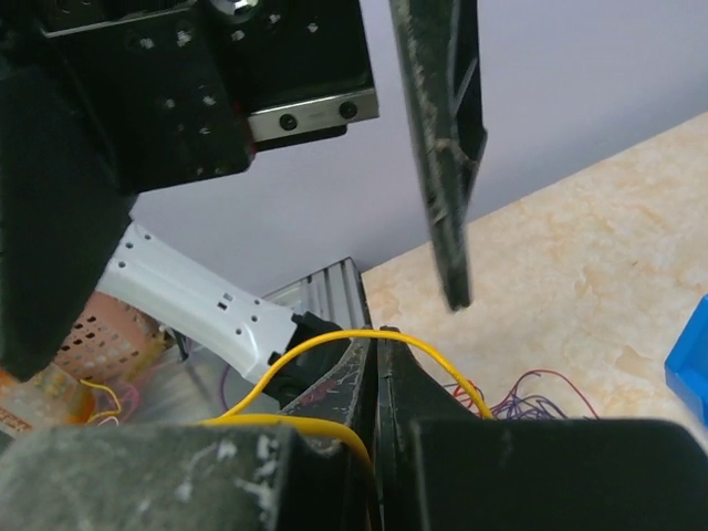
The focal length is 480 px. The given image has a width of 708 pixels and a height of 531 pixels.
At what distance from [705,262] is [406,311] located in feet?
1.14

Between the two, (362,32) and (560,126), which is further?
(560,126)

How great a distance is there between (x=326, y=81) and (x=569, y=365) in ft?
1.35

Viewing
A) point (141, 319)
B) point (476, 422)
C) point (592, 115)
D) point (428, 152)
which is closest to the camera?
point (476, 422)

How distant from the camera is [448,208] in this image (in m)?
0.09

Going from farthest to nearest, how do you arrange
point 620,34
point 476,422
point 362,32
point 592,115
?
point 592,115
point 620,34
point 362,32
point 476,422

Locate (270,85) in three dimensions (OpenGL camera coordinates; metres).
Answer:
(-0.027, 0.059, -0.159)

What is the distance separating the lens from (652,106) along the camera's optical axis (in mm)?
688

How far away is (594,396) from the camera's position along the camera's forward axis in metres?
0.43

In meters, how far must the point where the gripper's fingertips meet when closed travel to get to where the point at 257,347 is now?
0.30

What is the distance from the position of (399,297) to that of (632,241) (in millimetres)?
301

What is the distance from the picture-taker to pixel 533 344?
1.649 ft

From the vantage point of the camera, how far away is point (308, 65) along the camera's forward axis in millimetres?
156

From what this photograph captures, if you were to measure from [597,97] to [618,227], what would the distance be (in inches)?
8.97

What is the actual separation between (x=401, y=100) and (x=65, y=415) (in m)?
0.65

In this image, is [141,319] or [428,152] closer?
[428,152]

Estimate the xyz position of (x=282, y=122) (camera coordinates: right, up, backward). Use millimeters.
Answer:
(-23, 47, -161)

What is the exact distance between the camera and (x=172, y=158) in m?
0.16

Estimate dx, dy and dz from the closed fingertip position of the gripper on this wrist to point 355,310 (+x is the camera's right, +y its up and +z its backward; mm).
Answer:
(-5, -42, -532)

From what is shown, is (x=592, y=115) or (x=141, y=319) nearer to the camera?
(x=592, y=115)

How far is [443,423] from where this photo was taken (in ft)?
0.11

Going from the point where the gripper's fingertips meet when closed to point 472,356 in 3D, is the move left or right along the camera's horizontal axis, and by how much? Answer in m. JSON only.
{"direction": "right", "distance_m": 0.126}

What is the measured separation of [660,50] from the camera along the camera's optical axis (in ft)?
2.11

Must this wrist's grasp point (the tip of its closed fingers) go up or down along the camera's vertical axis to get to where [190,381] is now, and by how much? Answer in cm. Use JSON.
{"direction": "down", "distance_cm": 14.8}

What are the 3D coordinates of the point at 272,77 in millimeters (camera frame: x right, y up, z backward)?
(-26, 61, -157)

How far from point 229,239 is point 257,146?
596mm

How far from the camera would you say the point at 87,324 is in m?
0.74
